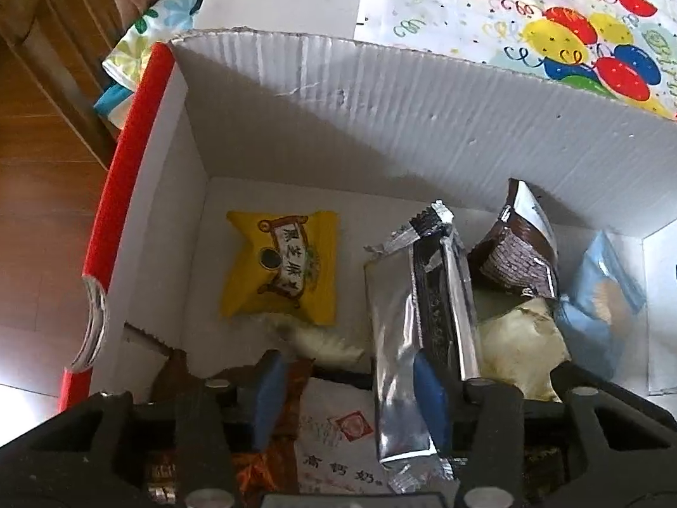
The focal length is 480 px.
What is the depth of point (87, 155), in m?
1.023
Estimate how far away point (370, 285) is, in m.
0.222
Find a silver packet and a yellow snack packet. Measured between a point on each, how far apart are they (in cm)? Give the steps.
Silver packet: at (419, 299), depth ≈ 20.2 cm
Yellow snack packet: at (286, 264), depth ≈ 21.5 cm
Gap in the image plane ≈ 6.1 cm
Depth gap = 21.5 - 20.2 = 1.3 cm
Distance = √(gap in the image plane² + depth gap²) = √(6.1² + 1.3²) = 6.2 cm
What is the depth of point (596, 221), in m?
0.252
